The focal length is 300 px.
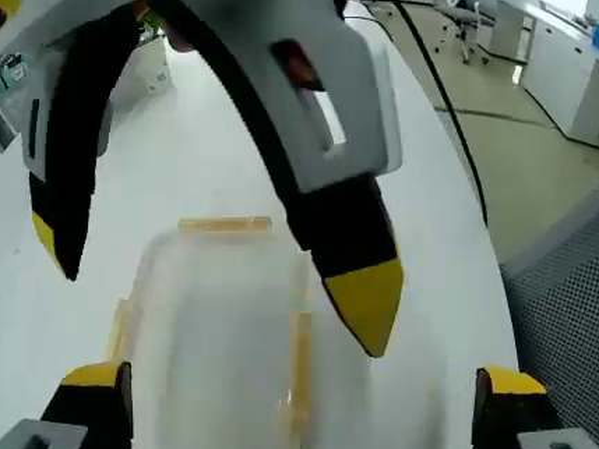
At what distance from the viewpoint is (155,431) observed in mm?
162

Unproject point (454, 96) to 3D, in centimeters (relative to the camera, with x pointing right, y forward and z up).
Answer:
(120.6, 193.1, 101.2)

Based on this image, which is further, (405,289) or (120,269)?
(120,269)

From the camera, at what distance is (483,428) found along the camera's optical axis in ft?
0.192

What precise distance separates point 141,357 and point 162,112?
39.5 cm

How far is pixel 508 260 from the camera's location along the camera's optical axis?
21.1cm

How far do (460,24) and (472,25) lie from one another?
16.9 centimetres

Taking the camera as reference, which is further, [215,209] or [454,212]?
[215,209]

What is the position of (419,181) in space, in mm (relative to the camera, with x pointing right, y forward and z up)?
(123, 283, 44)

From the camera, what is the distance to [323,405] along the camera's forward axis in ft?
0.564

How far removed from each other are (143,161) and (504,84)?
3.067 meters

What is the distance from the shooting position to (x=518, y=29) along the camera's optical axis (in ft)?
6.888

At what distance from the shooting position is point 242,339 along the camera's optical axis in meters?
0.206

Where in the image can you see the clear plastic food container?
(212, 374)

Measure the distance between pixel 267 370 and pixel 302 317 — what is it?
0.156ft

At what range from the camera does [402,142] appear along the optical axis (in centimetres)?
32.3

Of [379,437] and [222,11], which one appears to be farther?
[379,437]

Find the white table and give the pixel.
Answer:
[423,168]

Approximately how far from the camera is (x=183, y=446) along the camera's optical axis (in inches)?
6.14
